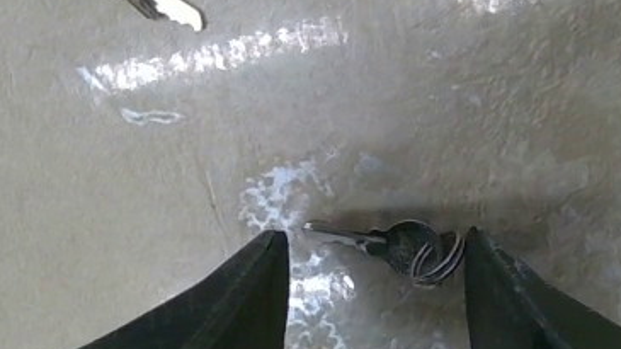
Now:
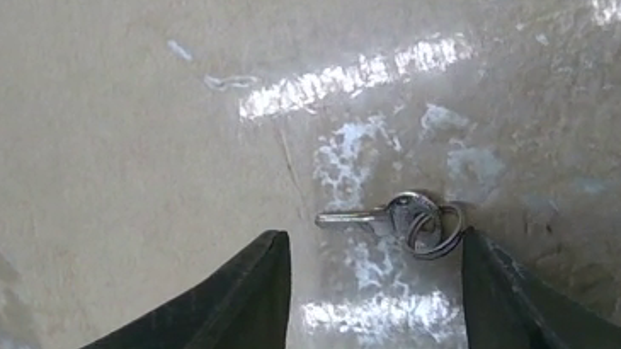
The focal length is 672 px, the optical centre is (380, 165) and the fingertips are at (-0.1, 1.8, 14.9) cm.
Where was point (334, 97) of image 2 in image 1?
[264, 141]
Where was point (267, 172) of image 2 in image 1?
[189, 210]
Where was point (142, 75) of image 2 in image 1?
[46, 101]
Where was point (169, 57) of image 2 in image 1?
[79, 84]
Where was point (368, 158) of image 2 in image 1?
[298, 202]
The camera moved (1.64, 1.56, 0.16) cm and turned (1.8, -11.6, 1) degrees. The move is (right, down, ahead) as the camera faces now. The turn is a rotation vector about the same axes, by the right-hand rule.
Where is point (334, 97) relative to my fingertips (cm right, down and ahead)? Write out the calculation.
In image 1: (264, 141)
Lens distortion: small
With the camera's turn undone = (264, 141) rotated by (-1.8, 11.6, -1) degrees = (401, 163)
Shift in x = 401 − 334 = 67 px
Pixels from centre = 401 − 380 = 21 px
Depth = (focal length × move right − pixels from centre × move ahead) ÷ shift = (672 × 1.64 − 21 × 0.16) ÷ 67 = (1102.08 − 3.36) ÷ 67 = 1098.72 ÷ 67 = 16.4 cm
Right of the camera = (x − centre x) × depth ÷ focal length = (334 − 380) × 16.4 ÷ 672 = -1.1 cm
Down from the camera = (y − centre y) × depth ÷ focal length = (97 − 165) × 16.4 ÷ 672 = -1.7 cm
Offset = (right, down, depth) − fingertips = (-1.1, -1.7, 16.4) − (-0.1, 1.8, 14.9) = (-1.0, -3.5, 1.5) cm
Between the fingers? no
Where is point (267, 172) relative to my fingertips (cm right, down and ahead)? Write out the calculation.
In image 1: (189, 210)
Lens distortion: small
With the camera's turn undone = (189, 210) rotated by (-1.8, 11.6, -1) degrees = (331, 231)
Shift in x = 331 − 267 = 64 px
Pixels from centre = 331 − 380 = -49 px
Depth = (focal length × move right − pixels from centre × move ahead) ÷ shift = (672 × 1.64 − (-49) × 0.16) ÷ 64 = (1102.08 − (-7.84)) ÷ 64 = 1109.92 ÷ 64 = 17.3 cm
Right of the camera = (x − centre x) × depth ÷ focal length = (267 − 380) × 17.3 ÷ 672 = -2.9 cm
Down from the camera = (y − centre y) × depth ÷ focal length = (172 − 165) × 17.3 ÷ 672 = 0.2 cm
Offset = (right, down, depth) − fingertips = (-2.9, 0.2, 17.3) − (-0.1, 1.8, 14.9) = (-2.8, -1.6, 2.4) cm
Between the fingers? no
